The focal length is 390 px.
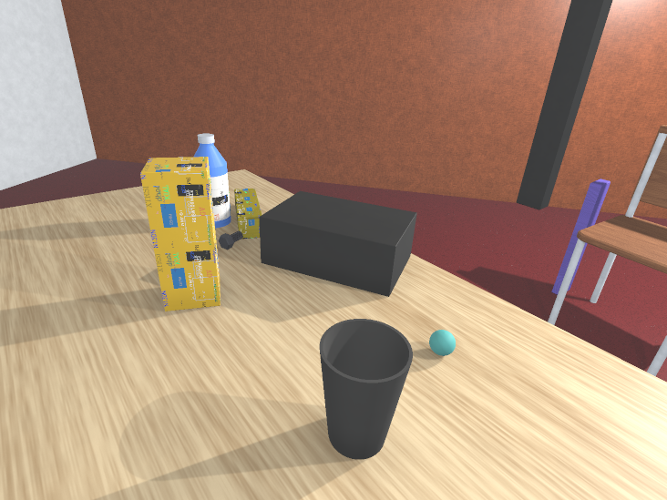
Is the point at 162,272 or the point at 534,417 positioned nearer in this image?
the point at 534,417

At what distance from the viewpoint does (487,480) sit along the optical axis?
352 mm

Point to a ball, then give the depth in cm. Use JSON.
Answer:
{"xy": [442, 342], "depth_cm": 47.3}

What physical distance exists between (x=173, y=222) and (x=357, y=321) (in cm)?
27.0

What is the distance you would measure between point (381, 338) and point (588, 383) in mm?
275

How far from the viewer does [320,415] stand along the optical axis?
1.319 feet

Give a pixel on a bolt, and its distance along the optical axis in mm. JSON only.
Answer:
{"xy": [230, 239], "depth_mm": 701}

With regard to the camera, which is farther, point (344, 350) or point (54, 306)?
point (54, 306)

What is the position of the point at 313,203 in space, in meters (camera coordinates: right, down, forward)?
(-0.035, -0.082, 0.693)

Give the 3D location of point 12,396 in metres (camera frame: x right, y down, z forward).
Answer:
(-0.333, 0.152, 0.402)

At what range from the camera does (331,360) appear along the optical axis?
36.6cm

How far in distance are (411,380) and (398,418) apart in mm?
57

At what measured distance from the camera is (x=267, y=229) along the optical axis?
2.083ft

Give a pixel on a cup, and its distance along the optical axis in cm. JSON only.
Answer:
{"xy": [360, 399], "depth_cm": 31.3}

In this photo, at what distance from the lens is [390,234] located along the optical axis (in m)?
0.593

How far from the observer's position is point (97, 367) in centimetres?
44.3

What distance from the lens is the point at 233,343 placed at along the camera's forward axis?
19.28 inches

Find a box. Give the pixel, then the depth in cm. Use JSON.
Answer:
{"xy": [338, 240], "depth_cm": 59.1}

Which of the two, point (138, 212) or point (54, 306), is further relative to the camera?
point (138, 212)

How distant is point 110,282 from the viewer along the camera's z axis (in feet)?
1.955

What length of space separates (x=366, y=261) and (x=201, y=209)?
246mm
